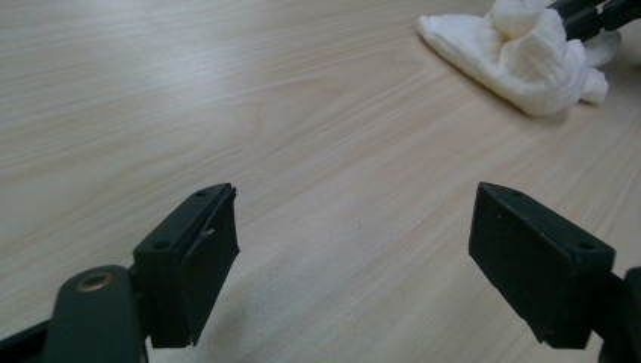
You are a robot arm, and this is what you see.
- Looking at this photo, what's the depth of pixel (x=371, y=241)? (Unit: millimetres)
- 152 millimeters
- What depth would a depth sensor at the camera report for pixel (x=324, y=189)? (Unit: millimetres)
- 165 millimeters
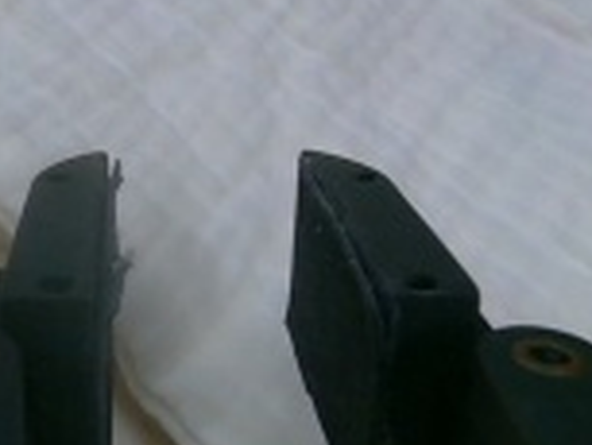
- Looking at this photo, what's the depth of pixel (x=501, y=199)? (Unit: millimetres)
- 173 millimeters
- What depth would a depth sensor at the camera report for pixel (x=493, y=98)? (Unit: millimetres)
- 187 millimeters
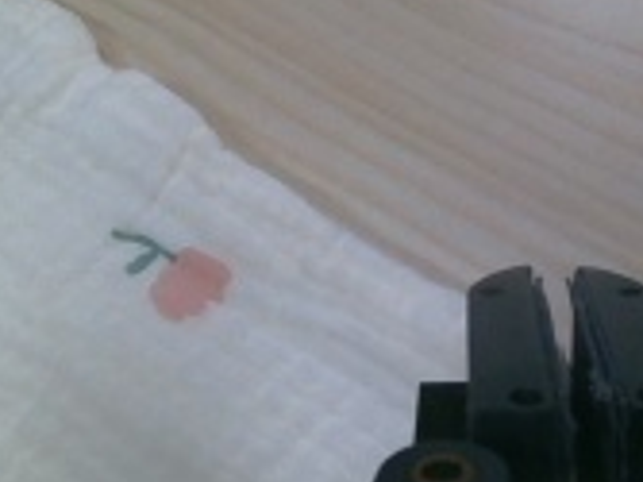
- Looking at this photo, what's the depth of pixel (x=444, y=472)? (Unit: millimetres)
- 70 millimeters
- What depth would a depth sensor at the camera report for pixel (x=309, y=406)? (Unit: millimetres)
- 129 millimeters
